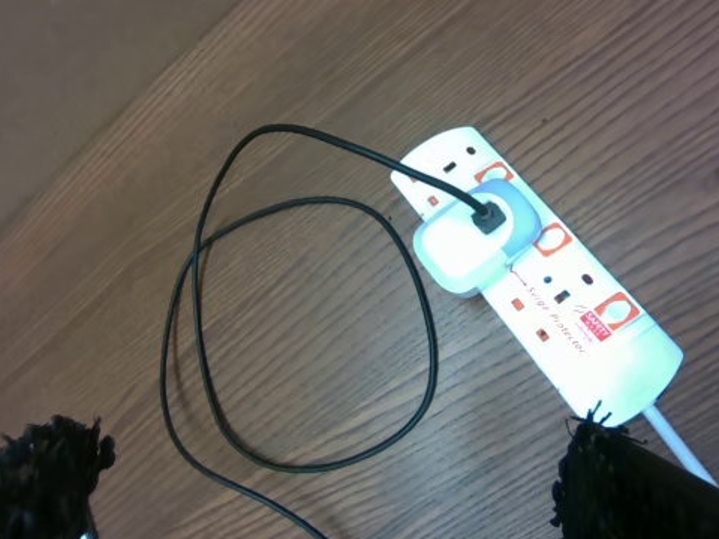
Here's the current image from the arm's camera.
Could you check which is nearer to the camera, the spot at column 319, row 69 or the spot at column 528, row 493? Answer: the spot at column 528, row 493
Could you check which is nearer to the camera, the spot at column 427, row 384 or the spot at column 171, row 472? Answer: the spot at column 427, row 384
Could you check which is nearer to the camera, the spot at column 116, row 99 or the spot at column 315, row 354? Answer: the spot at column 315, row 354
What's the 3D distance the spot at column 528, row 493 to the spot at column 116, row 99? No need to be exact. Answer: 19 inches
Work out how far the spot at column 427, row 384 is from the spot at column 315, row 354. No need to be exact. Answer: 3 inches
How far is the spot at column 397, row 315 located from the spot at column 171, row 472? No need to be exact. Answer: 9 inches
Along the viewing direction, how far away is the spot at column 397, row 315? No need to be exact. Answer: 14 inches
